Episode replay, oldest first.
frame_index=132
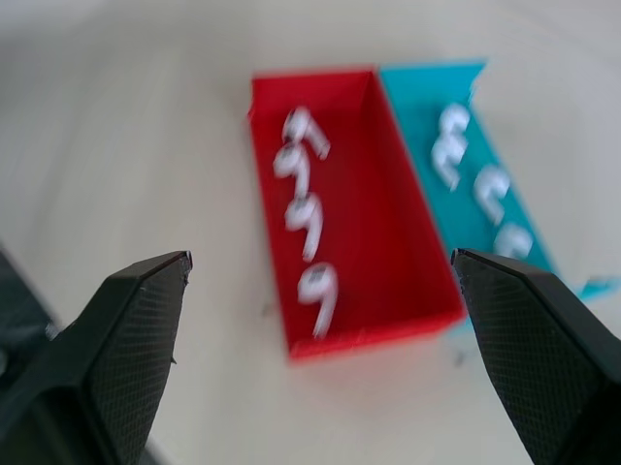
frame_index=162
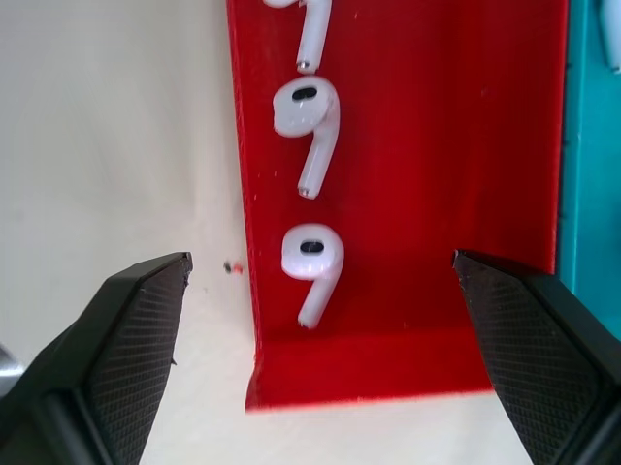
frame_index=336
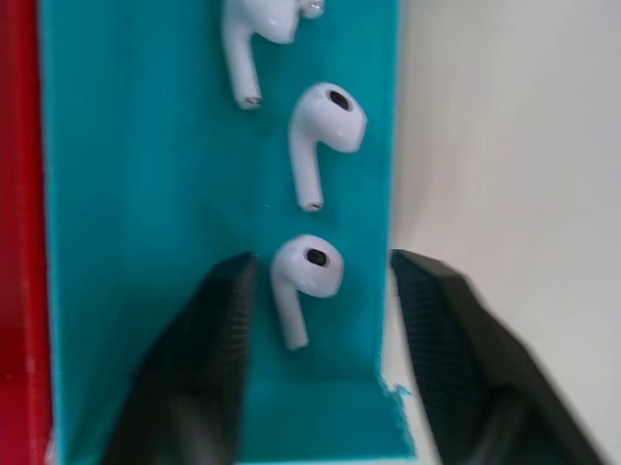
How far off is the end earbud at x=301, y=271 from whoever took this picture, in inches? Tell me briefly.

It's roughly 4.1 inches from the lens.

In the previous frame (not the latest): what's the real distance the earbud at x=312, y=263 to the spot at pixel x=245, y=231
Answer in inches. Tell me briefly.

I'd say 1.0 inches.

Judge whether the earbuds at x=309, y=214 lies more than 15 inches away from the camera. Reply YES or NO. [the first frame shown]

NO

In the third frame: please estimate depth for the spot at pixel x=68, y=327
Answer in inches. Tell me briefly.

That's 2.9 inches.

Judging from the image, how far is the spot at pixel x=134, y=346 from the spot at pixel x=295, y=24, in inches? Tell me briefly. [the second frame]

Estimated: 4.0 inches.

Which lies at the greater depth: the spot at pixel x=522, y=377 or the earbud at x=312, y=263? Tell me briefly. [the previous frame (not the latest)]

The earbud at x=312, y=263.

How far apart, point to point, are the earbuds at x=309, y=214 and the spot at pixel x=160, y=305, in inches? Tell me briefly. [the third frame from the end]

Estimated: 5.3 inches.

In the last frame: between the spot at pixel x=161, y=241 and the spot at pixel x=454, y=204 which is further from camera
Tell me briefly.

The farther one is the spot at pixel x=454, y=204.

